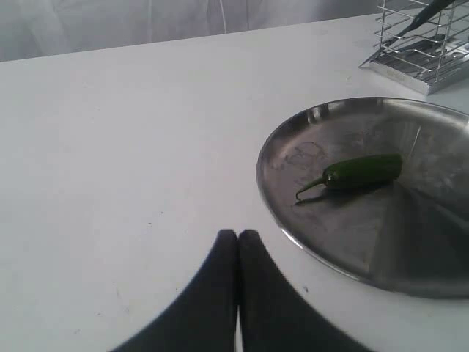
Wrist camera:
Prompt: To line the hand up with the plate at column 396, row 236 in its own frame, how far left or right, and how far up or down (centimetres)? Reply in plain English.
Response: It's 12.8 centimeters right and 8.7 centimeters down in the gripper's frame.

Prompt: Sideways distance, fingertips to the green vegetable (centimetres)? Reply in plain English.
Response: 12.7 centimeters right, approximately.

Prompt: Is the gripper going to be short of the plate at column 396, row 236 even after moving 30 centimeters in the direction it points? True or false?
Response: false

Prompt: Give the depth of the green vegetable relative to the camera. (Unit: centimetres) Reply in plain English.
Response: Roughly 33.0 centimeters from the viewpoint.

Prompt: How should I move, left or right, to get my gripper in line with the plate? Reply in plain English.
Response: Confirmed: right.

